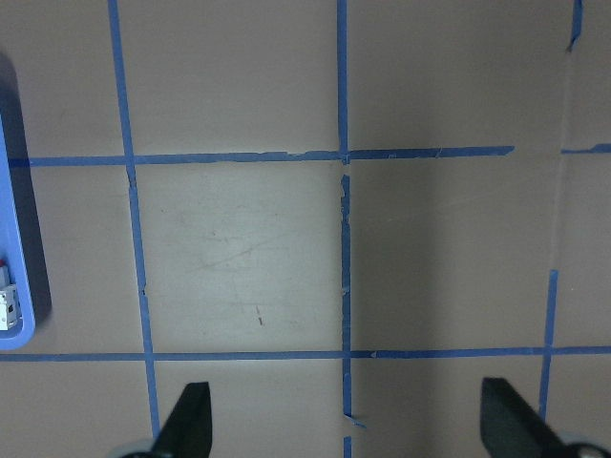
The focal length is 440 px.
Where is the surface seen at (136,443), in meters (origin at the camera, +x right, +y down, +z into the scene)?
(-0.221, 0.273, 0.567)

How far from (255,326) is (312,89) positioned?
28.2 cm

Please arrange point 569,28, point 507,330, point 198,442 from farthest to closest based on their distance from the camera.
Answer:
point 507,330 > point 569,28 > point 198,442

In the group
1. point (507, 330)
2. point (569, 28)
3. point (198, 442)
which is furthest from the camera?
point (507, 330)

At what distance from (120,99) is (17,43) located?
122 millimetres

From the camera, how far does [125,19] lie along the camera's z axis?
46.5cm

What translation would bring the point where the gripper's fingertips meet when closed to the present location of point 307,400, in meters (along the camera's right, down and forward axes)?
(-0.013, 0.153, 0.389)

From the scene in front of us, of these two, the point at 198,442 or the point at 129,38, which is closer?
the point at 198,442

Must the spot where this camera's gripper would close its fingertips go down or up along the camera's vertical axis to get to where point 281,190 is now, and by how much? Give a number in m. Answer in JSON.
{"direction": "up", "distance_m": 0.103}

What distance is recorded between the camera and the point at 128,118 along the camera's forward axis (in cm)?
48.6

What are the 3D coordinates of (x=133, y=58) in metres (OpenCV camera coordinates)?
(-0.187, -0.184, 0.473)

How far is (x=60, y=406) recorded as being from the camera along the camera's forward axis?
1.831 feet

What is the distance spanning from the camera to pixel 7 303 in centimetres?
49.4

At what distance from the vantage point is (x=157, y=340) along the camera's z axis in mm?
538

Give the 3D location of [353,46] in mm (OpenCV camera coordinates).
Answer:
(48, -195, 466)

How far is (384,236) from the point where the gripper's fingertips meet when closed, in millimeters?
358

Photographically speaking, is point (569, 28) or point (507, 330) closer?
point (569, 28)

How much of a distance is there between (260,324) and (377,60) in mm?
327

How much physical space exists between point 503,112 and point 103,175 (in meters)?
0.446

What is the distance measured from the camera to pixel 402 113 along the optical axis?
479 millimetres

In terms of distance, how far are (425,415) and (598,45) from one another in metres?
0.462

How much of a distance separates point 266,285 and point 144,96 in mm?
250

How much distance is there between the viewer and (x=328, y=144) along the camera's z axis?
0.487 metres

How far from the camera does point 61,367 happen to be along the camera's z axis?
21.54 inches

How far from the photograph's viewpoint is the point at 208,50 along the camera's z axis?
47.0 centimetres

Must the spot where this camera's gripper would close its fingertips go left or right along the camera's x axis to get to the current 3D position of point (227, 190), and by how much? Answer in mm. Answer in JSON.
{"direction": "left", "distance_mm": 103}

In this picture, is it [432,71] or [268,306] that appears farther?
[268,306]
